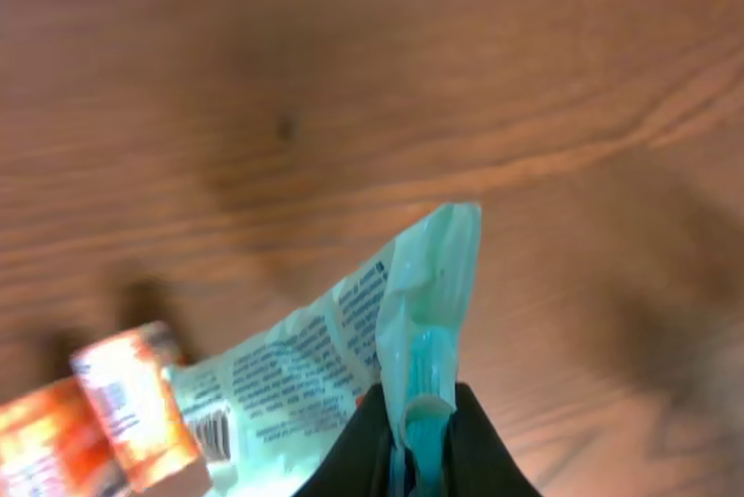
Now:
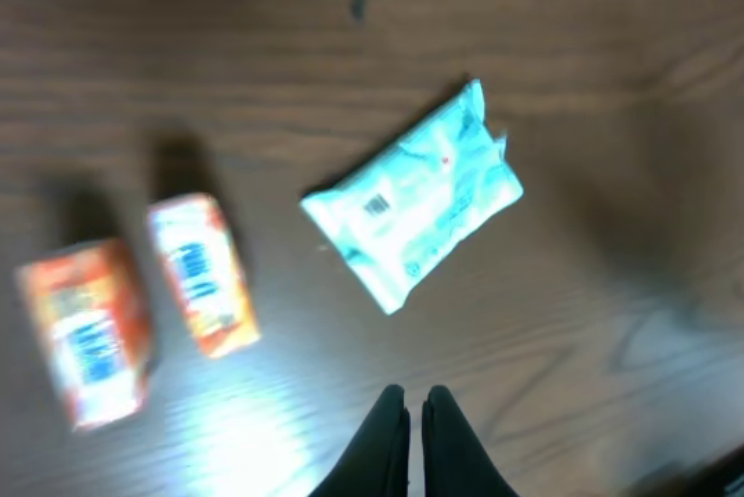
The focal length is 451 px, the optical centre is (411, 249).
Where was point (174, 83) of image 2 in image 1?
[129, 230]
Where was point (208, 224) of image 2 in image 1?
[135, 357]
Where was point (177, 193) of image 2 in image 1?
[136, 324]
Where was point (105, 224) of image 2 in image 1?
hidden
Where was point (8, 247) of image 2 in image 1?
[1, 391]
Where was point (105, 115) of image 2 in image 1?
[74, 268]
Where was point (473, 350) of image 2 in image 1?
hidden
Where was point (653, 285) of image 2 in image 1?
[688, 349]
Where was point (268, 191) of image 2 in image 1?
[220, 311]
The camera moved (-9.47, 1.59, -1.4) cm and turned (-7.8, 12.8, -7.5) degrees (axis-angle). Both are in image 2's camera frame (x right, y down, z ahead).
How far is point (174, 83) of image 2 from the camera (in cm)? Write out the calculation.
In image 1: (129, 230)
Lens distortion: small
Without the rotation = (129, 230) rotated by (7.8, -12.8, 7.5) degrees = (-36, 105)
Disparity in x = -36 - 174 = -210 px
Pixels from centre = -36 - 411 = -447 px
Depth = (focal length * move right - pixels from centre * move ahead) / disparity = (451 * (-9.47) - (-447) * (-1.4)) / (-210) = (-4270.97 - 625.8) / (-210) = -4896.77 / (-210) = 23.3 cm
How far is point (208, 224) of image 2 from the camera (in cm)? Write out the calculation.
In image 1: (135, 357)
Lens distortion: small
Without the rotation = (135, 357) rotated by (7.8, -12.8, 7.5) degrees = (-31, 258)
Disparity in x = -31 - 208 = -239 px
Pixels from centre = -31 - 411 = -442 px
Depth = (focal length * move right - pixels from centre * move ahead) / disparity = (451 * (-9.47) - (-442) * (-1.4)) / (-239) = (-4270.97 - 618.8) / (-239) = -4889.77 / (-239) = 20.5 cm
